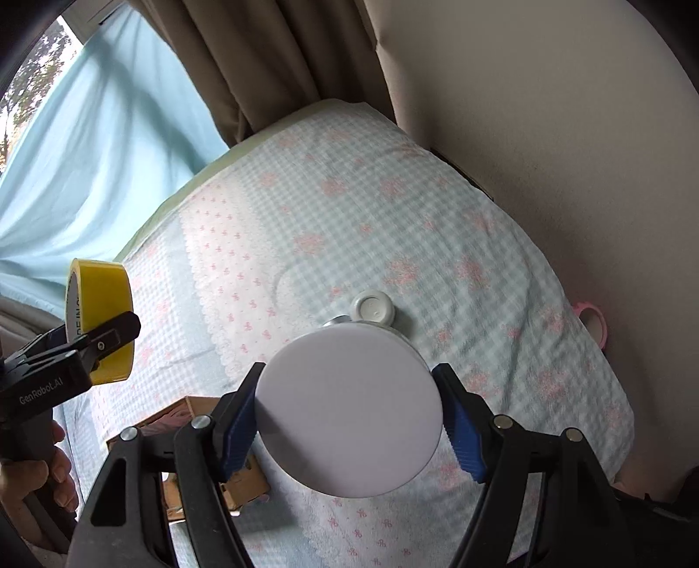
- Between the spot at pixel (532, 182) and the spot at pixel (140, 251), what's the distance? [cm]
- Best guess: 95.1 centimeters.
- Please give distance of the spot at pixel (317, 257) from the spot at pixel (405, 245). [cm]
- ~13.8 centimeters
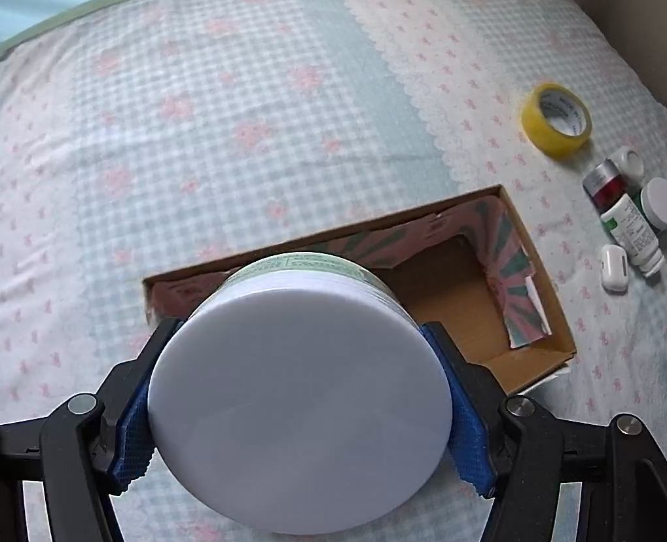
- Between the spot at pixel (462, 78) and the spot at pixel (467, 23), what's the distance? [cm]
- Best guess: 13.1 centimeters.
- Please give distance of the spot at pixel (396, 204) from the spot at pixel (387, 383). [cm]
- ~36.1 centimeters
